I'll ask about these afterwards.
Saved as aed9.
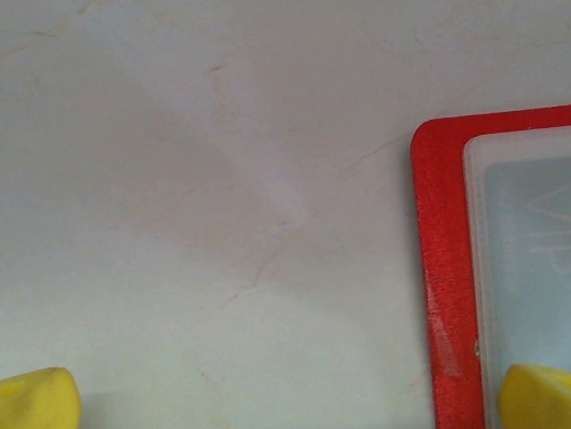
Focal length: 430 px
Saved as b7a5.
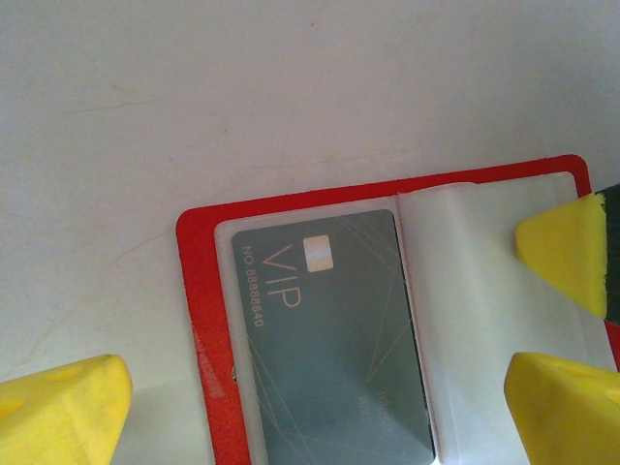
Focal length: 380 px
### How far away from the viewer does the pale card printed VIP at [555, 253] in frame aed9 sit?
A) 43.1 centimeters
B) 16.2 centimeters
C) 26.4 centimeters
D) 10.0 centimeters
D

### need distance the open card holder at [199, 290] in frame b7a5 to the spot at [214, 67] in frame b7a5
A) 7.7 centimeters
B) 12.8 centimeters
A

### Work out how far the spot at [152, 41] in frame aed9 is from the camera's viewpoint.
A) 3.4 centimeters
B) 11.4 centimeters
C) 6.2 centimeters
B

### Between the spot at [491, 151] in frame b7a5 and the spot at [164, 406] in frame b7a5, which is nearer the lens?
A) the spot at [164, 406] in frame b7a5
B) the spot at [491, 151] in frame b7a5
A

